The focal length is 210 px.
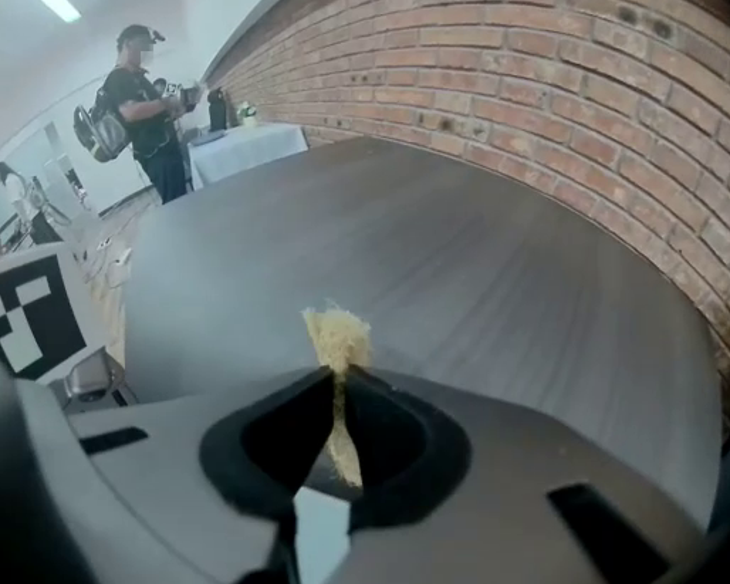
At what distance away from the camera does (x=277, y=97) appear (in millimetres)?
937

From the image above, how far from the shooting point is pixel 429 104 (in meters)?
0.471

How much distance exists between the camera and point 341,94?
25.45 inches

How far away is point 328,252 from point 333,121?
2.817 feet

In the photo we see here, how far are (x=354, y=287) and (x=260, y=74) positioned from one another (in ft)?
5.709

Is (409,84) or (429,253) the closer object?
(429,253)

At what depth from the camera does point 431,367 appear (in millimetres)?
189

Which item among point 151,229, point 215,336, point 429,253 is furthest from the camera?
point 151,229

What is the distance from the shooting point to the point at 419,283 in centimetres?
24.7

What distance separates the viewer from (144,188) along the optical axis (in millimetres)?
1937

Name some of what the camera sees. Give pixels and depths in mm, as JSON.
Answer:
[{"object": "yellow scrubber", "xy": [335, 334], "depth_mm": 117}]

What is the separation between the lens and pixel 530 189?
0.418m

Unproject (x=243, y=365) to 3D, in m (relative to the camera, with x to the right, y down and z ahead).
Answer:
(-0.113, 0.073, 0.181)

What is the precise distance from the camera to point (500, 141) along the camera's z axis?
1.352ft

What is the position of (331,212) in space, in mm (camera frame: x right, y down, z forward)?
(-55, -133, 339)

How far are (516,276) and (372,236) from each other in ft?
0.661

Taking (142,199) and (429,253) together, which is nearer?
(429,253)

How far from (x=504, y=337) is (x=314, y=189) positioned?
1.315 feet
